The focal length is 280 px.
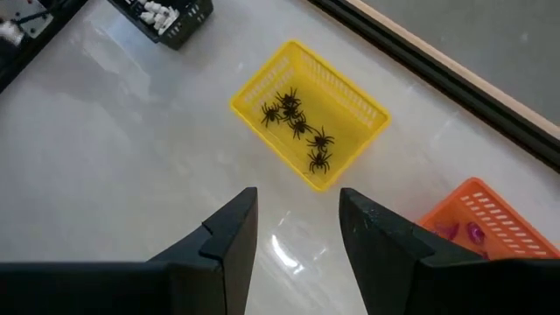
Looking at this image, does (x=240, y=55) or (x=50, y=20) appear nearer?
(x=240, y=55)

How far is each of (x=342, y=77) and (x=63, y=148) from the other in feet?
1.429

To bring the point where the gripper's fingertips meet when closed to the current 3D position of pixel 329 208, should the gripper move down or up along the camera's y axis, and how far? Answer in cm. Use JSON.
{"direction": "down", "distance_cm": 4.5}

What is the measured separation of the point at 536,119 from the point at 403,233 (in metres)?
0.344

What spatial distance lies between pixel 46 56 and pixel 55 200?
0.841ft

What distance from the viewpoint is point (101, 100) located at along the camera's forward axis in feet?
1.462

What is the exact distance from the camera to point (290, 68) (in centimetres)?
38.0

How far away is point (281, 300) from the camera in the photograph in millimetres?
335

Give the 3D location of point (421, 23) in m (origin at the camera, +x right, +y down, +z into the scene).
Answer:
(0.609, -0.567, 1.201)

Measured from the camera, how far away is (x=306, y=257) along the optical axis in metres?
0.338

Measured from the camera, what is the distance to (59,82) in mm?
471

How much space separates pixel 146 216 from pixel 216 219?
0.359 meters

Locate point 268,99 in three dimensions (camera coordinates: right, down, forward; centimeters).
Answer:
(-1.4, -7.6, 38.2)

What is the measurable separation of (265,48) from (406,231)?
376 mm

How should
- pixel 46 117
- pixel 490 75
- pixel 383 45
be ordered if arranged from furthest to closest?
1. pixel 490 75
2. pixel 46 117
3. pixel 383 45

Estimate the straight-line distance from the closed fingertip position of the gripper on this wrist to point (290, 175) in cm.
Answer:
25.2

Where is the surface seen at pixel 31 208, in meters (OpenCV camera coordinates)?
(-0.380, 0.081, 0.434)

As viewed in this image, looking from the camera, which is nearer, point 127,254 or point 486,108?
point 486,108

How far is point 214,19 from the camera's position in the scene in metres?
0.430

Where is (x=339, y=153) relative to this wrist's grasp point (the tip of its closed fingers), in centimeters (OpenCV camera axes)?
(6.5, -2.2, 24.1)

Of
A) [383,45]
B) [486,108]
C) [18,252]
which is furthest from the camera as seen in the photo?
[18,252]

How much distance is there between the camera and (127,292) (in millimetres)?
34

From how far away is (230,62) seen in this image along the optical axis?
0.410m

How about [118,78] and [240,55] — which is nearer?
[240,55]

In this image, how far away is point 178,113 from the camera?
41.2 centimetres

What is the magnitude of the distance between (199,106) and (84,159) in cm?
19.9

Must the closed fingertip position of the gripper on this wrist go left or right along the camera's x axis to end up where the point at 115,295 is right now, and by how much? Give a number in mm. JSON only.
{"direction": "left", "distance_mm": 30}
